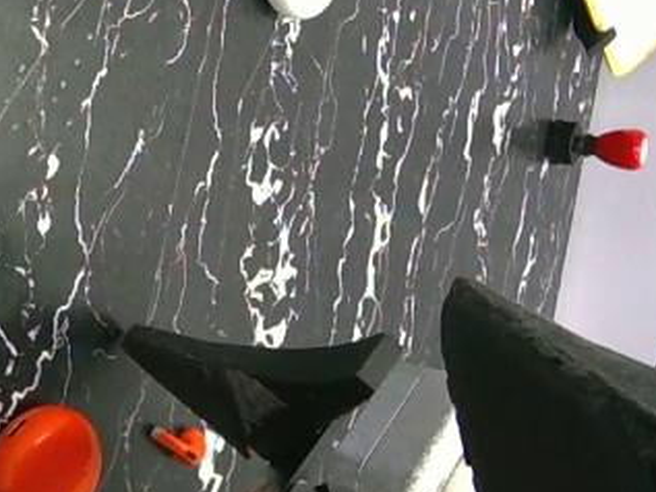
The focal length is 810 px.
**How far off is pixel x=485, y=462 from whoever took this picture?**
5.0 inches

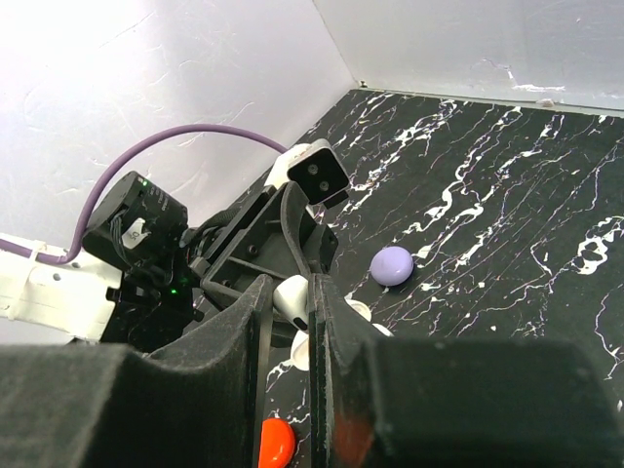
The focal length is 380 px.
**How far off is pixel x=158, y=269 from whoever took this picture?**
12.3 inches

